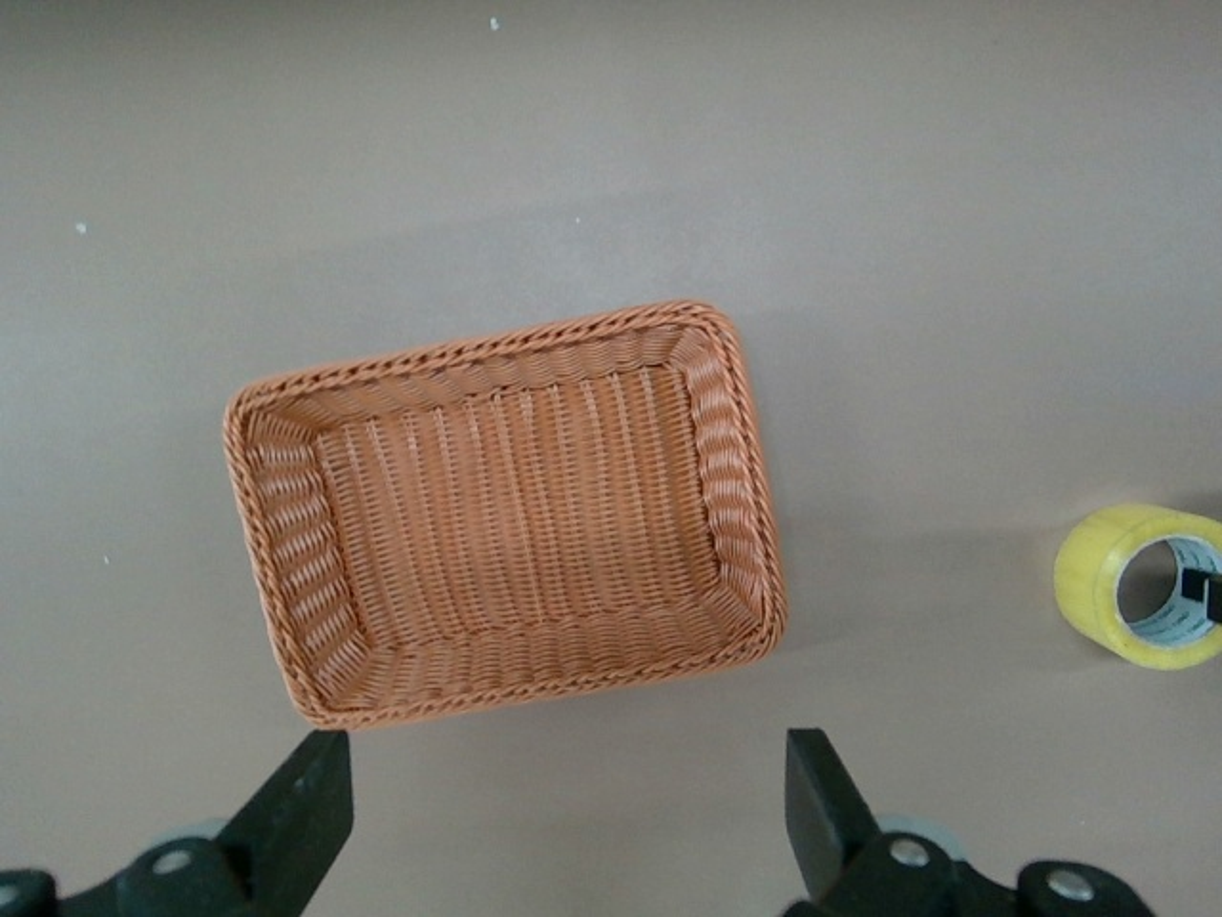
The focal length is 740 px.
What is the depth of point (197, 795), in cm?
57.8
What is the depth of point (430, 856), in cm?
58.0
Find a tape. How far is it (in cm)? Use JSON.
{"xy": [1093, 595], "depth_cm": 51.1}
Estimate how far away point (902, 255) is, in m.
0.524
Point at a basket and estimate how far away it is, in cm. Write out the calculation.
Pixel: (745, 497)
Edge pixels: (255, 569), (765, 471)
Apparent size = √((765 - 255)² + (569 - 471)²) = 519 px
True size ≈ 34.3 cm
Distance = focal length × true size / apparent size = 740 × 34.3 / 519 = 48.9 cm
